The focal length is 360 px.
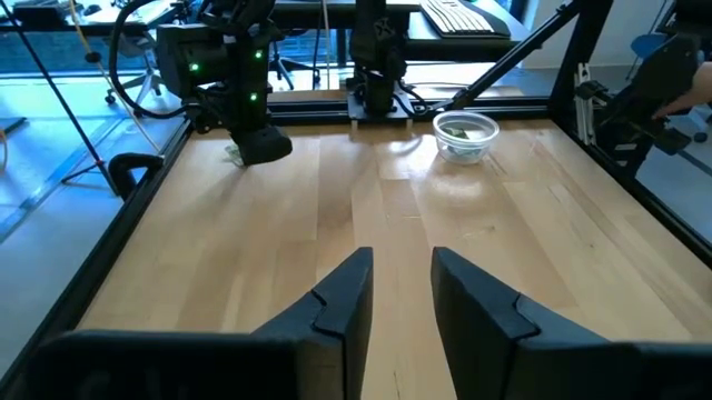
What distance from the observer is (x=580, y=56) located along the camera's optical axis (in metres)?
0.644

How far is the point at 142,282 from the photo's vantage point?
1.343ft

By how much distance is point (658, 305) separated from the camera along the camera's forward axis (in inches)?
15.19

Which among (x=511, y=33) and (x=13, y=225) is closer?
(x=511, y=33)

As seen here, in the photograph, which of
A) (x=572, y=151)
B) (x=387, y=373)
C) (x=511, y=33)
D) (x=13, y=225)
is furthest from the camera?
(x=13, y=225)

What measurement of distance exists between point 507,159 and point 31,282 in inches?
72.08

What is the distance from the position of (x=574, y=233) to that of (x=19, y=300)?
1.873 meters

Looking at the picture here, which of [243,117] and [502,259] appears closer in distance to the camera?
[502,259]

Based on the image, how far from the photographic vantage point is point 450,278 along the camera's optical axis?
8.6 cm

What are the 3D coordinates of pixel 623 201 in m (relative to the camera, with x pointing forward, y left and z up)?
(0.524, -0.389, 0.003)

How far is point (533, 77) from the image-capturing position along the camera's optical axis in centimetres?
288.4

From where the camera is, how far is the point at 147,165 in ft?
1.801

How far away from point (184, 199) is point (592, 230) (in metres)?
0.572

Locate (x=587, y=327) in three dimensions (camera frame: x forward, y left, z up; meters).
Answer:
(0.366, -0.235, -0.127)

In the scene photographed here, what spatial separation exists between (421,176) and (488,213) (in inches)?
4.92

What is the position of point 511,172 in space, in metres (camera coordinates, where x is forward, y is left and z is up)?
(0.582, -0.246, 0.050)

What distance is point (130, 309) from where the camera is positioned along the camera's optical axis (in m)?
0.382

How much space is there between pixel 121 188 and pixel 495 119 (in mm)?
680

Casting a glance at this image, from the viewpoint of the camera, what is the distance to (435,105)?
0.719 meters

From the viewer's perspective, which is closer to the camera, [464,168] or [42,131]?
[464,168]

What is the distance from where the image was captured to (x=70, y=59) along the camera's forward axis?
2.880 metres

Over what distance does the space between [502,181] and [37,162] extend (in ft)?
8.722

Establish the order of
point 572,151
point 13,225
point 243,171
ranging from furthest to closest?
point 13,225, point 572,151, point 243,171
